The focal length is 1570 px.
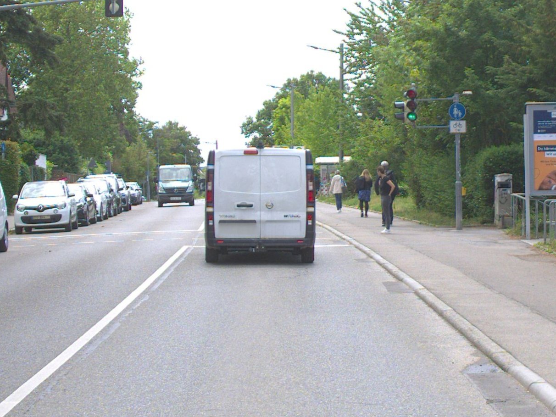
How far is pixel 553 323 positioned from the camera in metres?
15.3

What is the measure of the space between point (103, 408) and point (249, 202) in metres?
15.3

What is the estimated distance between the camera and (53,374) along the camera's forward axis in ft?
39.1

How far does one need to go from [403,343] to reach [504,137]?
3029 cm

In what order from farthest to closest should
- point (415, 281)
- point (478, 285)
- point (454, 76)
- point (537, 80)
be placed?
point (454, 76)
point (537, 80)
point (415, 281)
point (478, 285)

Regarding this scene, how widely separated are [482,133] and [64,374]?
33368mm

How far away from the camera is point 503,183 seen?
4222cm

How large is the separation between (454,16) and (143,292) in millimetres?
24688

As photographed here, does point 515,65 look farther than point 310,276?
Yes

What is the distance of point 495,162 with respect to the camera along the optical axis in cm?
4199

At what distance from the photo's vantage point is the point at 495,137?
45.4 meters

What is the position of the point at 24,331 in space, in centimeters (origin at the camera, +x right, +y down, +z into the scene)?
(-241, 116, 1500)

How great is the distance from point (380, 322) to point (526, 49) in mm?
21321

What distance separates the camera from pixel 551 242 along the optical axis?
30.6 meters

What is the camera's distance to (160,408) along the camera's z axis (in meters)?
10.2

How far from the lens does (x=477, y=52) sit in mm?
44619

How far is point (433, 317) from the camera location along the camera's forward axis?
53.9ft

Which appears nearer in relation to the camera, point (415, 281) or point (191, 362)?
point (191, 362)

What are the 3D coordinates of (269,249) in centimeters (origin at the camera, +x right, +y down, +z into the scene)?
(-13, 65, 2525)

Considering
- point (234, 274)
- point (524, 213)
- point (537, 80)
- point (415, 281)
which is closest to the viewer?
point (415, 281)

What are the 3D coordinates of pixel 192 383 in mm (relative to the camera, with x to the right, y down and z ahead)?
(-608, 1247, 11285)

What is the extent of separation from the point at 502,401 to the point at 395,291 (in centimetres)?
923

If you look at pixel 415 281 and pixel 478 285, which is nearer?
pixel 478 285
